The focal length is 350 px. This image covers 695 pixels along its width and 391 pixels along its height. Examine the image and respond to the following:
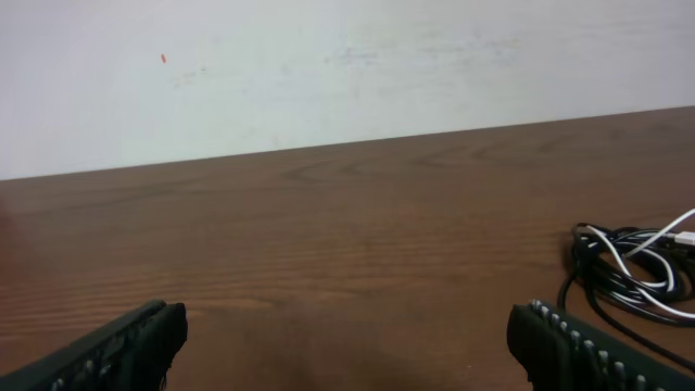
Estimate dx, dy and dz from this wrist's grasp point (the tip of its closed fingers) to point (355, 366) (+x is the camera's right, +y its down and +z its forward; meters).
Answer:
(0.005, 0.094, 0.168)

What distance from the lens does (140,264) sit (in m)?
0.380

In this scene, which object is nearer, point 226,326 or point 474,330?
point 474,330

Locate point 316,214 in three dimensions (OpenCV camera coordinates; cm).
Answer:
(-4.1, 2.3, 43.8)

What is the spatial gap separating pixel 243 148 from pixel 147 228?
0.217 meters

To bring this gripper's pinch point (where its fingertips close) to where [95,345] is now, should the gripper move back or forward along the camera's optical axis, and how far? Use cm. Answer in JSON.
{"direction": "back", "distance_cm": 2.8}

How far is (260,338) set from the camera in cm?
29.0

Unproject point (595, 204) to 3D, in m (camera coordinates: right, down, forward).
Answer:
(0.291, 0.010, 0.413)

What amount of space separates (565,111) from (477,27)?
23.2 centimetres

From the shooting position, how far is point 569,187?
0.449 m

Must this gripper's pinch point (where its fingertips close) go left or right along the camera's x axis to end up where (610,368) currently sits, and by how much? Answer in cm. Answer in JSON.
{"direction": "right", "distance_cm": 4.9}

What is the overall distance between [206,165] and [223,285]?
0.297 meters

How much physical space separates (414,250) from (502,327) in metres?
0.113

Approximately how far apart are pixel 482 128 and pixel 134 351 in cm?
63.9

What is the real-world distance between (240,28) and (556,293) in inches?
20.50

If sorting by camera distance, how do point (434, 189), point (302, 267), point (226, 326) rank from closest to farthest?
point (226, 326), point (302, 267), point (434, 189)

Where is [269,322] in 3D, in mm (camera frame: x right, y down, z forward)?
(-69, 108, 303)

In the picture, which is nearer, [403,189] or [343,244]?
[343,244]

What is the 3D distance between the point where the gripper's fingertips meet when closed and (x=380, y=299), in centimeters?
23.1

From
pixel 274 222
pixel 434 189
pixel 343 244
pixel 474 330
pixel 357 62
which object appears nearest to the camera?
pixel 474 330

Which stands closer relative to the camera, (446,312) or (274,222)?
(446,312)

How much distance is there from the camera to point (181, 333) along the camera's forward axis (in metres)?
0.100

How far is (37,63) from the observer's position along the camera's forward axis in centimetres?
51.2

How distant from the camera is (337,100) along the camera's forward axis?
578mm

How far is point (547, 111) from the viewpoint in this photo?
2.037ft

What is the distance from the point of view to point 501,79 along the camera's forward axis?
58.6cm

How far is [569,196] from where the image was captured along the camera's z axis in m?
0.433
